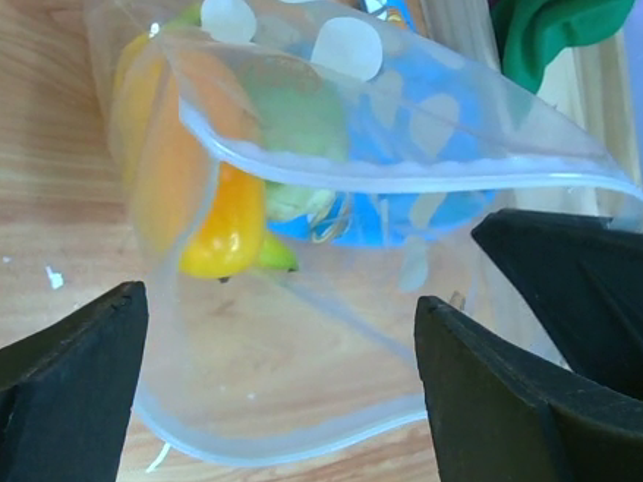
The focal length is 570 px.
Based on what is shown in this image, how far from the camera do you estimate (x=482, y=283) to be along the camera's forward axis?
22.89 inches

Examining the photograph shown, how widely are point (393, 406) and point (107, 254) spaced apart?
29.1cm

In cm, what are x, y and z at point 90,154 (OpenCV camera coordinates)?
(-13.5, -5.1, 32.5)

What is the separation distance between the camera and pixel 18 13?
29.3 centimetres

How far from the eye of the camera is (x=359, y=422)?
1.601 ft

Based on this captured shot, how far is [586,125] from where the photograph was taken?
66.6cm

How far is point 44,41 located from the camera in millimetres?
303

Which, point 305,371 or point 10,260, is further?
point 305,371

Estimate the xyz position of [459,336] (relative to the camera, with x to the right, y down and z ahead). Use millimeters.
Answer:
(27, 19, 115)

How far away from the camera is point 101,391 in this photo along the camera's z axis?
0.370ft

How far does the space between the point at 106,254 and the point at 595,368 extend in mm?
264

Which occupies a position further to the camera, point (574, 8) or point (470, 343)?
point (574, 8)

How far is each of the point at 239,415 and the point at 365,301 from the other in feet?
0.46

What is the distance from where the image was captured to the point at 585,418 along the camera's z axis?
0.07 meters

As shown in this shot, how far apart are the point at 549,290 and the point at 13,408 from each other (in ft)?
0.56

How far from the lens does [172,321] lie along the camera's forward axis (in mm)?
368
